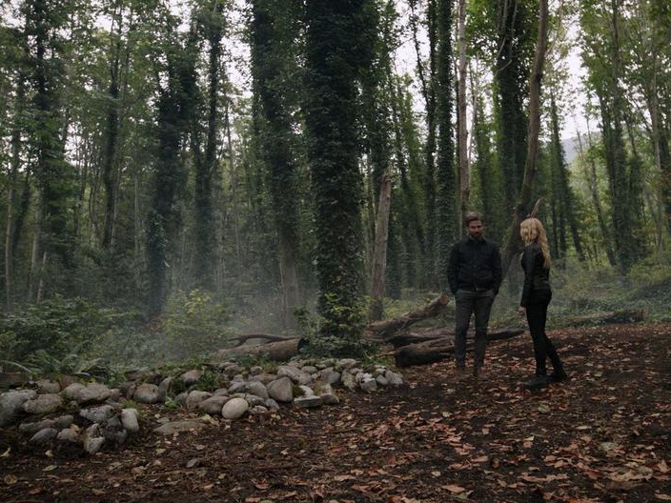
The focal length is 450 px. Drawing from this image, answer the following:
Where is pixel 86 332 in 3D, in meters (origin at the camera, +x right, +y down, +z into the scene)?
(-5.27, 1.73, 9.84)

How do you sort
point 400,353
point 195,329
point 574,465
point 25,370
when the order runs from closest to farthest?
point 574,465
point 25,370
point 400,353
point 195,329

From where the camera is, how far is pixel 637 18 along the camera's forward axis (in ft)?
67.0

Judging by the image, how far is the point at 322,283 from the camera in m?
9.77

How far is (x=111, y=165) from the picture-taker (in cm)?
2166

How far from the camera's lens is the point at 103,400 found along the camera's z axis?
5198 mm

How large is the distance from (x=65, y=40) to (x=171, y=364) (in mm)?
17344

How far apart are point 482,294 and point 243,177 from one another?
2894 centimetres

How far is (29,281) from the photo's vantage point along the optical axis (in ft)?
77.7

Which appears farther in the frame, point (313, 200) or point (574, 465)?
point (313, 200)

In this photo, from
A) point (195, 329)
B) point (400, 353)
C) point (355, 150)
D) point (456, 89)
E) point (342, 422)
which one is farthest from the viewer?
point (456, 89)

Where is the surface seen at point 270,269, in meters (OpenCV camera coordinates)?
(-3.73, 1.02, 26.20)

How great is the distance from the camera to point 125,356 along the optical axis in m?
12.9

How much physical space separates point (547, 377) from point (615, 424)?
1.74 m

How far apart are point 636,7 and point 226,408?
81.4ft

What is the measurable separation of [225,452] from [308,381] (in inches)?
105

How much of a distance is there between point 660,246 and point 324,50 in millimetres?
18574

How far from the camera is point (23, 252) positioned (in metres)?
29.2

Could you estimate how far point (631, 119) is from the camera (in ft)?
86.6

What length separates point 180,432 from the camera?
494cm

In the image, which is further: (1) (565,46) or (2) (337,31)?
(1) (565,46)

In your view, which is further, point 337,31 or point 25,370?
point 337,31

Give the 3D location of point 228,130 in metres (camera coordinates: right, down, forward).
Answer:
(-7.41, -8.41, 31.68)
